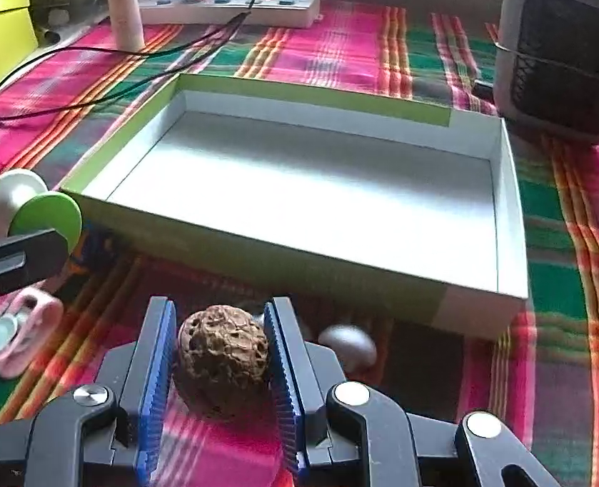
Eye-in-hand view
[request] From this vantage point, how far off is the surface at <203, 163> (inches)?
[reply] About 11.2 inches from the camera.
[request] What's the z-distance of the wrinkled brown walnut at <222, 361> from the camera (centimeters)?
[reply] I'd say 10.2 centimeters.
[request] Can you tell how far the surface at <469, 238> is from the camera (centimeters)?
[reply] Approximately 24.1 centimeters.
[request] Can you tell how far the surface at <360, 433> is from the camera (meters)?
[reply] Roughly 0.075 meters.
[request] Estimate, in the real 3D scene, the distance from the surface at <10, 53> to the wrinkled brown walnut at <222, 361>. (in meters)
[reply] roughly 0.526 meters
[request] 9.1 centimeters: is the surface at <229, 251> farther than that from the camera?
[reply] Yes
